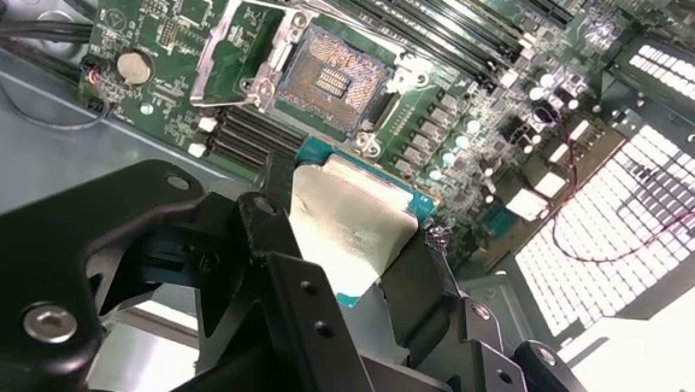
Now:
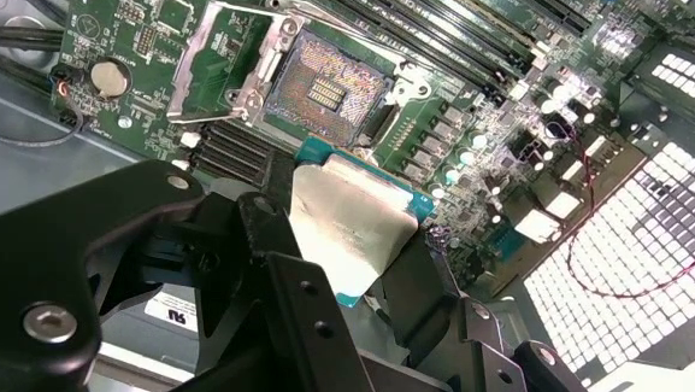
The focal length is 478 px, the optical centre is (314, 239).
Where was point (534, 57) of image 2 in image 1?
[522, 47]
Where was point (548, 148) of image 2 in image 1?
[536, 133]
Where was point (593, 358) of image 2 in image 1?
[575, 320]
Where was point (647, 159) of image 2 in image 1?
[625, 141]
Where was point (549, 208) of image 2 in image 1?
[538, 187]
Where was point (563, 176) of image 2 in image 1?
[550, 158]
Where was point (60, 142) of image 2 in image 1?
[89, 126]
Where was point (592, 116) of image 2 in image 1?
[575, 102]
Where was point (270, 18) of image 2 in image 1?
[282, 12]
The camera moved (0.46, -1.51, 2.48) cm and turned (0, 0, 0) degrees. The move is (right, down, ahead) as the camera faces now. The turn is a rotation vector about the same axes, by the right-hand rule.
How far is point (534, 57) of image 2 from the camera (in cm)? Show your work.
Same point in image 1: (522, 47)
Lens distortion: small
Without the rotation = (522, 47) rotated by (0, 0, 0) degrees = (522, 47)
Shift in x = 522 − 534 = -12 px
Pixels from centre = 522 − 314 = 208 px
Depth = (focal length × move right − pixels from centre × move ahead) ÷ shift = (478 × 0.46 − 208 × 2.48) ÷ (-12) = (219.88 − 515.84) ÷ (-12) = -295.96 ÷ (-12) = 24.7 cm
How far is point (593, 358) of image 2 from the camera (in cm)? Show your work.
Same point in image 1: (575, 320)
Lens distortion: small
Without the rotation = (575, 320) rotated by (0, 0, 0) degrees = (575, 320)
Shift in y = 320 − 358 = -38 px
Pixels from centre = 320 − 239 = 81 px
Depth = (focal length × move down − pixels from centre × move ahead) ÷ shift = (478 × (-1.51) − 81 × 2.48) ÷ (-38) = (-721.78 − 200.88) ÷ (-38) = -922.66 ÷ (-38) = 24.3 cm
